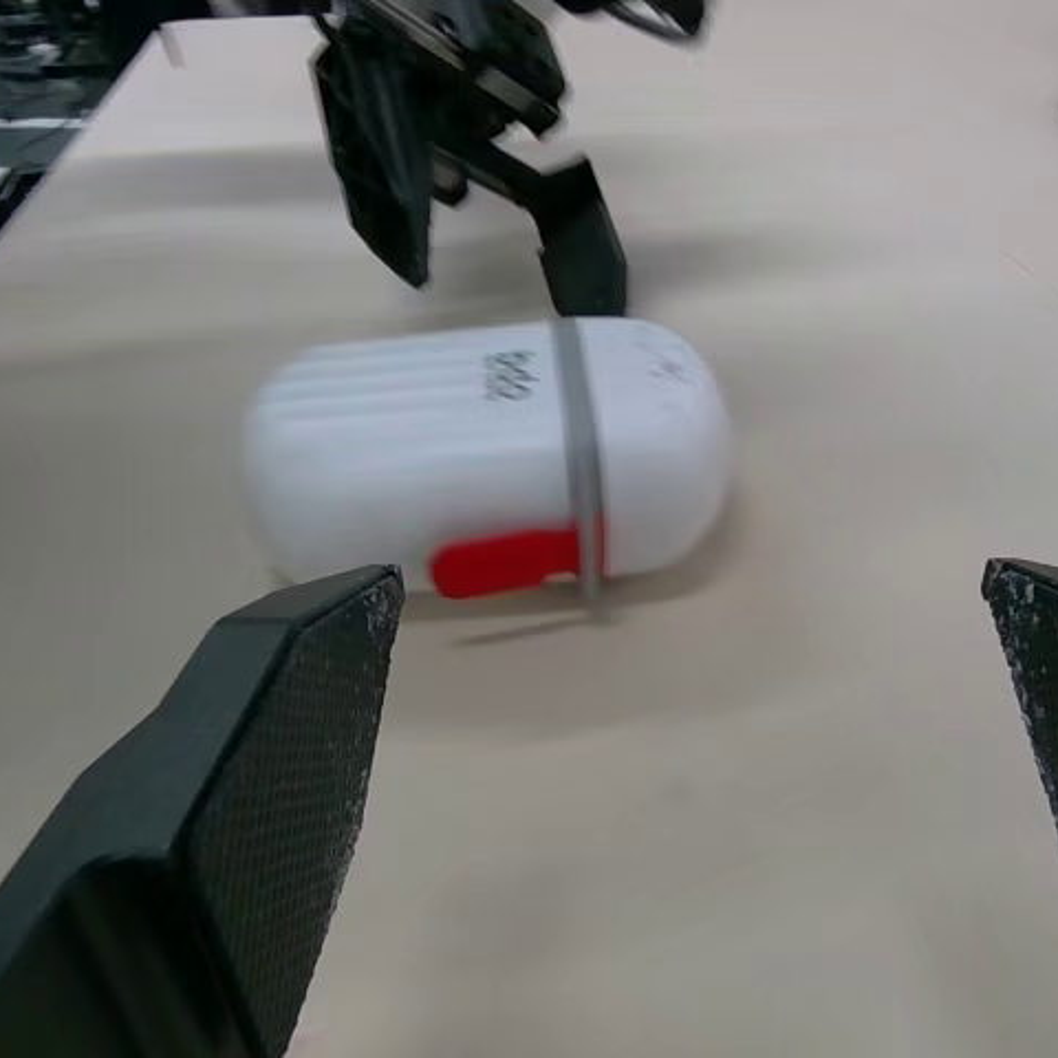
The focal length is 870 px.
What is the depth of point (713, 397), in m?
0.20
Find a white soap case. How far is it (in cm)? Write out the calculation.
Location: (501, 457)
Endpoints: (248, 483), (726, 438)
Size in pixels = √((726 − 248)² + (483 − 438)²) = 480 px
Physical size ≈ 10.3 cm
Depth = focal length × physical size ÷ size in pixels = 870 × 10.3 ÷ 480 = 18.7 cm
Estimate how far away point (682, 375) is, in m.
0.19
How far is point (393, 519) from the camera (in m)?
0.18
